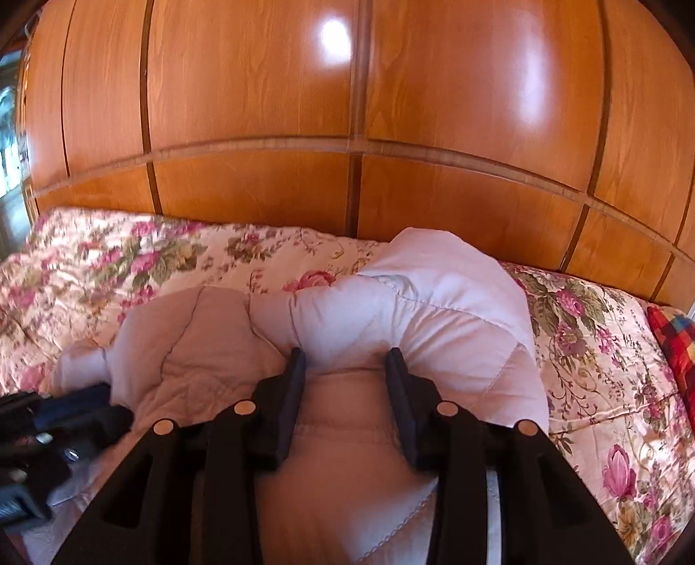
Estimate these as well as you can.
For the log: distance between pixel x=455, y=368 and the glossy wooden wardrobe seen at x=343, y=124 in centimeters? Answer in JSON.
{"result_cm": 36.4}
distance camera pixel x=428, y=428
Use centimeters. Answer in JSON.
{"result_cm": 6.7}
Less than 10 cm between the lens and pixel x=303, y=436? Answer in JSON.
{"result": true}
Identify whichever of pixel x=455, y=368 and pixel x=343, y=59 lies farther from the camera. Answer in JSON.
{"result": "pixel x=343, y=59"}
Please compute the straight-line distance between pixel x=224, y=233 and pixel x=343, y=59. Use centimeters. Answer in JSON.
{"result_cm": 30.2}
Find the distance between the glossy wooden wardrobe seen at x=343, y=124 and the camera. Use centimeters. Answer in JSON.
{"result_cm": 35.2}
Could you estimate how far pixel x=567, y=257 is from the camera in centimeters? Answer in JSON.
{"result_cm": 39.3}
